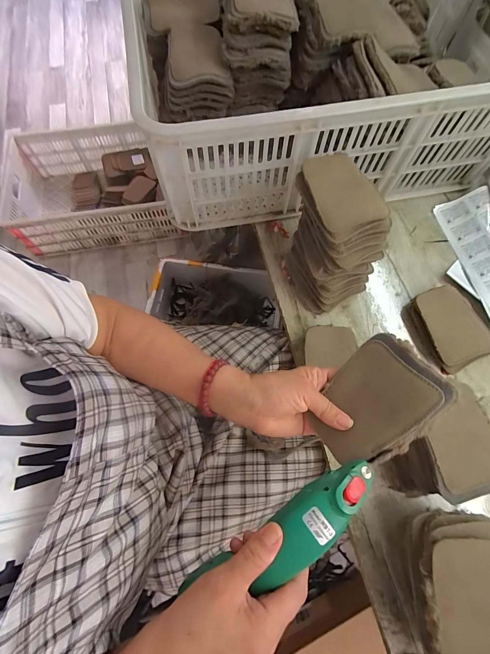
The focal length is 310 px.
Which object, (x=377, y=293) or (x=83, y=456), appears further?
(x=377, y=293)

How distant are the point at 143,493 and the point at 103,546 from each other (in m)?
0.060

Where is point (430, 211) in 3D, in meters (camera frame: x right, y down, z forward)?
(0.350, -0.217, 0.575)

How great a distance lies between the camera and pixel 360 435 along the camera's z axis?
29.4 centimetres

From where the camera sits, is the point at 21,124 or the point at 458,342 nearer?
the point at 458,342

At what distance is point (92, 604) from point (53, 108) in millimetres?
2156

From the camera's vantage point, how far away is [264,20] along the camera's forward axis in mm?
431

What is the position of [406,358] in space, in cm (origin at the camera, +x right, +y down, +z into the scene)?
(15.6, 3.0, 29.5)

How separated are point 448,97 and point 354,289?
270 millimetres

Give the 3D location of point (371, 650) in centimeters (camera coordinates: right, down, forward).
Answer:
(27.4, 70.1, 66.3)

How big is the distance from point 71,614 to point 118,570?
0.041 m

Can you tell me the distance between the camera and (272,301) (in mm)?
1075

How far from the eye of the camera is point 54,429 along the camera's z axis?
22.5cm

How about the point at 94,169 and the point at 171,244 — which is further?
the point at 94,169

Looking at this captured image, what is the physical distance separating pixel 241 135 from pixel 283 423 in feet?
1.150

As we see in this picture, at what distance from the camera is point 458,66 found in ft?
1.753

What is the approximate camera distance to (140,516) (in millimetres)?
274

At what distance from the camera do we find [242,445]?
46.3 cm

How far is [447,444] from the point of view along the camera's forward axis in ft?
1.174

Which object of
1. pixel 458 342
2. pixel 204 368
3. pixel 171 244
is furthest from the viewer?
pixel 171 244

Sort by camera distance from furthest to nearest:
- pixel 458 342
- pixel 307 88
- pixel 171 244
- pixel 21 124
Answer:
1. pixel 21 124
2. pixel 171 244
3. pixel 307 88
4. pixel 458 342

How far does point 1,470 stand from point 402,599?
45.4 centimetres

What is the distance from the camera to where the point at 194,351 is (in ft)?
1.150
